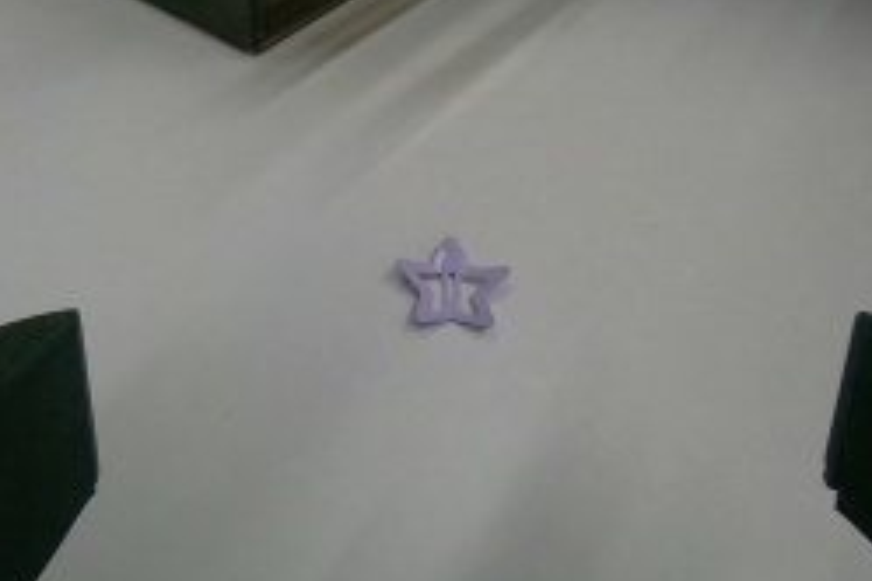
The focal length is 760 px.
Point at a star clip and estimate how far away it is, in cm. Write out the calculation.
Pixel: (453, 292)
Edge pixels: (403, 281), (494, 286)
Size in the image = √((494 − 403)² + (286 − 281)²) = 91 px
Actual size ≈ 2.4 cm
Depth = focal length × actual size ÷ size in the image = 760 × 2.4 ÷ 91 = 20.0 cm
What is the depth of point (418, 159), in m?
0.23
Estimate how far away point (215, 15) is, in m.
0.25
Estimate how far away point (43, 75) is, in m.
0.24
